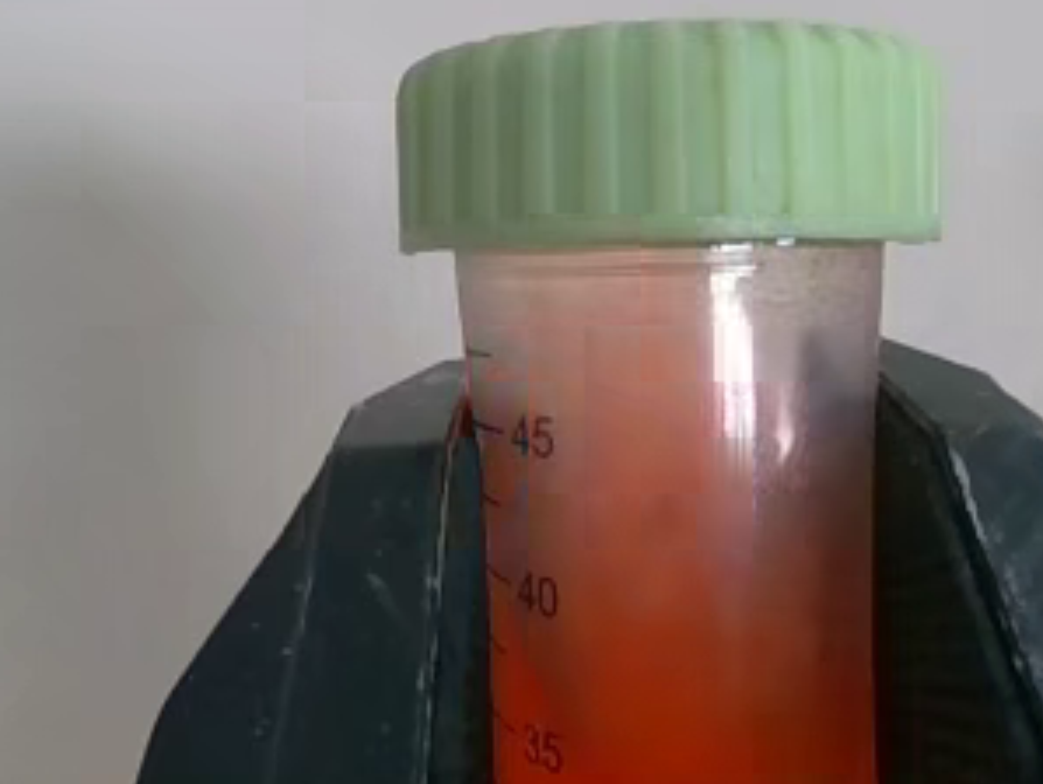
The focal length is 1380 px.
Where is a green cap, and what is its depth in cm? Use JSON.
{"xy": [680, 131], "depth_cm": 7.6}
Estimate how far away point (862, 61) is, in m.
0.080
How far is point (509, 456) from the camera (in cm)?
8.5
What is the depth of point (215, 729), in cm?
6.3
